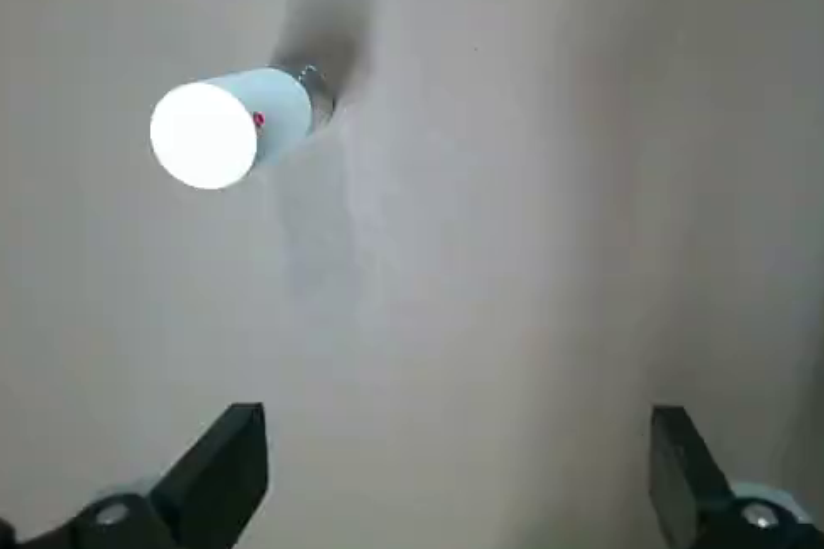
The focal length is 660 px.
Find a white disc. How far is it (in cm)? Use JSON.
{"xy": [203, 134], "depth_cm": 35.6}
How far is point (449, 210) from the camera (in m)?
0.557
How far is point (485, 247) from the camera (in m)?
0.566
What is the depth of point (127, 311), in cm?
57.8
